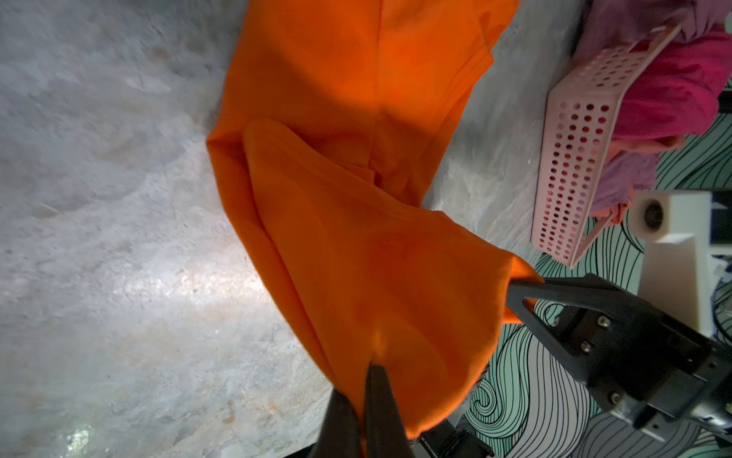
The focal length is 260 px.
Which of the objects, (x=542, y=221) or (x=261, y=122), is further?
(x=542, y=221)

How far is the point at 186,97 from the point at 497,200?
39.3cm

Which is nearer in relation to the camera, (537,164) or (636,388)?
(636,388)

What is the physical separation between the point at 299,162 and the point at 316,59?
0.061 meters

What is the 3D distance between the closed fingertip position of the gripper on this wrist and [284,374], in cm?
20.5

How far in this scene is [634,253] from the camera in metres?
0.560

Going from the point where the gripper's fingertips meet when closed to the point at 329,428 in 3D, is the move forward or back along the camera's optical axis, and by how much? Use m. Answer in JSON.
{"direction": "back", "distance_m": 0.029}

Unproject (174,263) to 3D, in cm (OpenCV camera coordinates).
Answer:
(-12.1, 1.9, 16.7)

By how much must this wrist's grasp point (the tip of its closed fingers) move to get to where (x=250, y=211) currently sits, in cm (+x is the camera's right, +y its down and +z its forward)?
(-7.1, -6.3, 6.8)

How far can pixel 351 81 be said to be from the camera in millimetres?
177

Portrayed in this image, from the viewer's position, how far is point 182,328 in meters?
0.185

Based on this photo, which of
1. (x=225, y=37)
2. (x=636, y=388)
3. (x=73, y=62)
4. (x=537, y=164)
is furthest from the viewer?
(x=537, y=164)

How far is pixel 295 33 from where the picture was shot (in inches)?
5.94

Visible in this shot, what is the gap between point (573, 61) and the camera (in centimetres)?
35.6

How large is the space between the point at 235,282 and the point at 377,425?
0.163 metres

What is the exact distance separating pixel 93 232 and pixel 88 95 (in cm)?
6.5

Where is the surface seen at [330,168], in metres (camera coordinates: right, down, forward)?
(-0.021, -0.042, 0.179)

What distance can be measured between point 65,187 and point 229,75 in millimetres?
96

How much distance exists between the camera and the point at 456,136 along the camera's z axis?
28.0 cm

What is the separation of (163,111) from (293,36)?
0.083 m

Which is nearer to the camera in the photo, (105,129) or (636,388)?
(105,129)

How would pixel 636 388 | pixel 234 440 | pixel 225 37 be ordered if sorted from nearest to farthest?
pixel 225 37 < pixel 636 388 < pixel 234 440

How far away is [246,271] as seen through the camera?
0.197 metres

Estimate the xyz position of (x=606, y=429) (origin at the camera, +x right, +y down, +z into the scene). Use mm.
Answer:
(557, 416, 580)

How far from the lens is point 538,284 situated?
0.695 feet

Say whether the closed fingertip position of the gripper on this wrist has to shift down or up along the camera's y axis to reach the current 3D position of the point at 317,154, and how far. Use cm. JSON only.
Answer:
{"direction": "up", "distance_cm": 10.0}

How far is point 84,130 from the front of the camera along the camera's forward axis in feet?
0.404
